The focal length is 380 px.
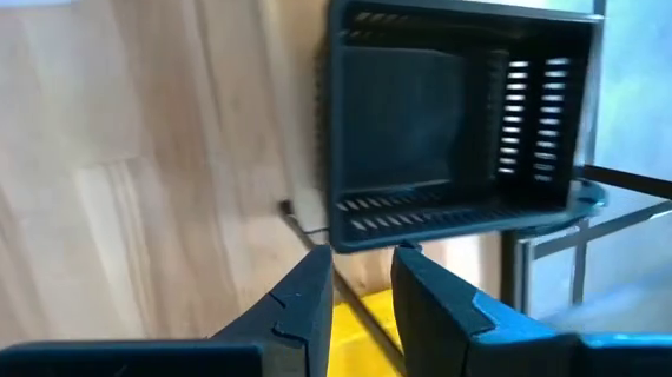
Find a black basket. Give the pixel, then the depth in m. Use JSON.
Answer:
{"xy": [462, 130], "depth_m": 0.269}

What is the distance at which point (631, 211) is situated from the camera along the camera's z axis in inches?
78.51

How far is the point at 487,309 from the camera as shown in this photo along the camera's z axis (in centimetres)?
6.8

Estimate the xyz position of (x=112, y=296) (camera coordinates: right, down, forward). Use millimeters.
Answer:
(-147, 71, 244)

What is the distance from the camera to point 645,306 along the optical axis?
2.28 m

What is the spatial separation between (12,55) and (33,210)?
0.278 feet

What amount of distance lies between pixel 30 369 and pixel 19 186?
0.23 m

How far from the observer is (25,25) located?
0.638 ft

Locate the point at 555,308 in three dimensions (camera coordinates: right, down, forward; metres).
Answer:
(1.112, 0.606, 1.930)

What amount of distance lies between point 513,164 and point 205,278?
9.01 inches

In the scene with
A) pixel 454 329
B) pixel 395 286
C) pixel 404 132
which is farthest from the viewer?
pixel 404 132

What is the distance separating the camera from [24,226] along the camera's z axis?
0.21 metres

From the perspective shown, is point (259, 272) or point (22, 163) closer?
point (22, 163)

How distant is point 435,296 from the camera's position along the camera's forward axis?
73 mm

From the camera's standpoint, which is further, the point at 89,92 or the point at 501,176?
the point at 501,176

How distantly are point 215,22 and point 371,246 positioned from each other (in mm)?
164

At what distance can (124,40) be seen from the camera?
0.701 feet

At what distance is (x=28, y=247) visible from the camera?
21.8cm
